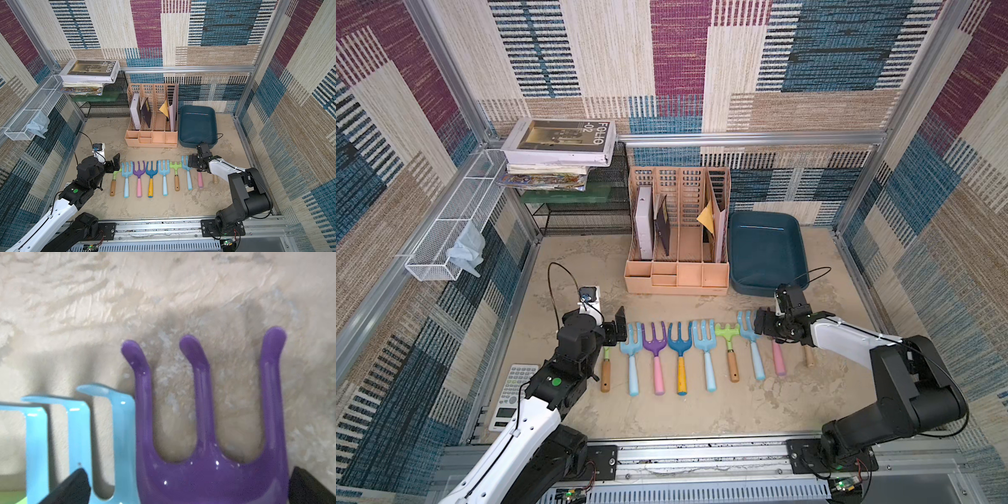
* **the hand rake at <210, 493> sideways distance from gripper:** 0.3 inches right.
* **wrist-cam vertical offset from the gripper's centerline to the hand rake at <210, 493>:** 0.2 inches down.
